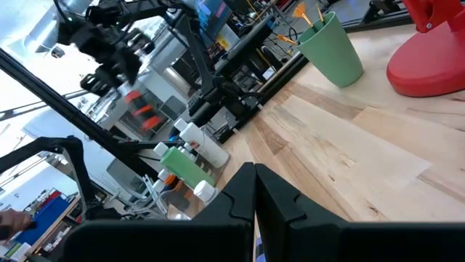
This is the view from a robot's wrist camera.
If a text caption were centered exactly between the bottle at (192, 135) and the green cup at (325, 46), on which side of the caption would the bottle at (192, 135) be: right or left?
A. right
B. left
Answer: B.
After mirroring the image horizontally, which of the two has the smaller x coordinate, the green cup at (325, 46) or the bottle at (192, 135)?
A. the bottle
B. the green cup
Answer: B.
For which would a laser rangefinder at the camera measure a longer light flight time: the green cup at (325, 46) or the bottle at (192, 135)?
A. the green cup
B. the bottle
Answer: B.
